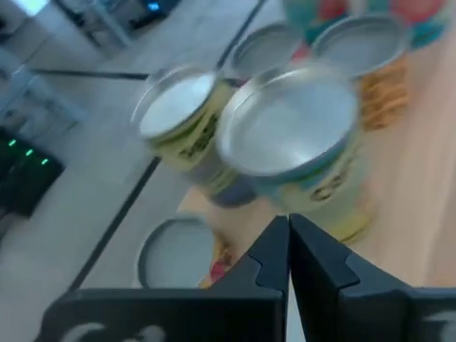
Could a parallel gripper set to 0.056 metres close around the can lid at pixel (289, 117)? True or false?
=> false
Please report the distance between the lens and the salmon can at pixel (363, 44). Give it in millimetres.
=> about 207 millimetres
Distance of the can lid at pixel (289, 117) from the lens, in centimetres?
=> about 14.9 centimetres
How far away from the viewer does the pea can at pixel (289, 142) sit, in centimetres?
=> about 14.2 centimetres
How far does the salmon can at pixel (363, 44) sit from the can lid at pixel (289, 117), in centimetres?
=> about 10.1 centimetres
